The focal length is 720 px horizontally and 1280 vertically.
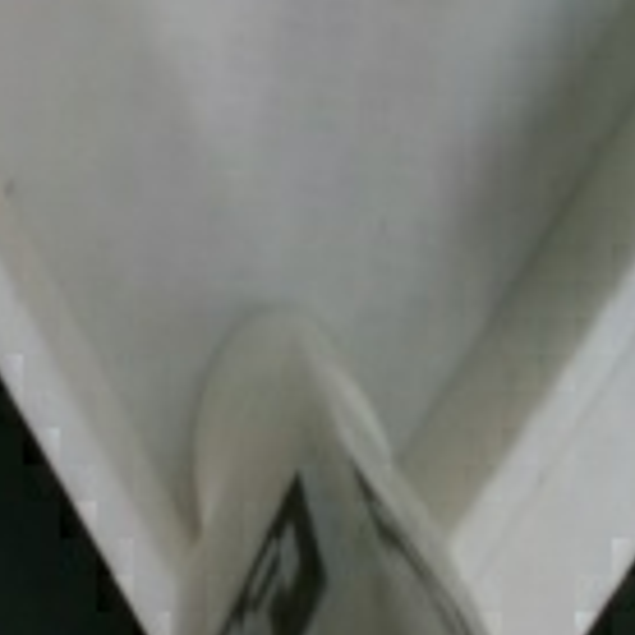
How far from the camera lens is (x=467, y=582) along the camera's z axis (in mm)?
132

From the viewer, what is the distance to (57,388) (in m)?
0.110

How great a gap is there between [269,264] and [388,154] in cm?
2.7

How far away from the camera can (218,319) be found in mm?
142

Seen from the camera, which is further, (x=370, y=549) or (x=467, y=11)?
(x=467, y=11)

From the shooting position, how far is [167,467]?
0.143m

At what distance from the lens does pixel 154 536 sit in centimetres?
11.9

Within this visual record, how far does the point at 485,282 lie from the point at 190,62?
0.218 feet

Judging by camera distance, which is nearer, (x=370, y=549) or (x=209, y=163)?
(x=370, y=549)

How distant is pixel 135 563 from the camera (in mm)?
117

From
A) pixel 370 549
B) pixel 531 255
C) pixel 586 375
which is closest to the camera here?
pixel 370 549

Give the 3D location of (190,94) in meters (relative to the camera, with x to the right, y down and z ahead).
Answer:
(-0.024, -0.024, 0.136)

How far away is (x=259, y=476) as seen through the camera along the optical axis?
0.343 ft

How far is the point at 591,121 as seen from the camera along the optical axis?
157 millimetres

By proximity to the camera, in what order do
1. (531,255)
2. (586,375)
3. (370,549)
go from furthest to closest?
(531,255) > (586,375) > (370,549)

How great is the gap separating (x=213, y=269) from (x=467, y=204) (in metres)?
0.053

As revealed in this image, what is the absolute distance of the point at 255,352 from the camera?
5.33 inches

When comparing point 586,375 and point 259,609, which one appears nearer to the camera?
point 259,609

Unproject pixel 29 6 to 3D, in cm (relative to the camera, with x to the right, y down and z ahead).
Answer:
(-5.1, -3.1, 12.7)

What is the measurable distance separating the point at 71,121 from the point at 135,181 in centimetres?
1.3

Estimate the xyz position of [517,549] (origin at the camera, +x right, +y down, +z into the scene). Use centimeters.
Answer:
(3.6, 2.4, 13.3)

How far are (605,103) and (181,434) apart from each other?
9.7cm

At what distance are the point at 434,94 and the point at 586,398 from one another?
0.145 feet
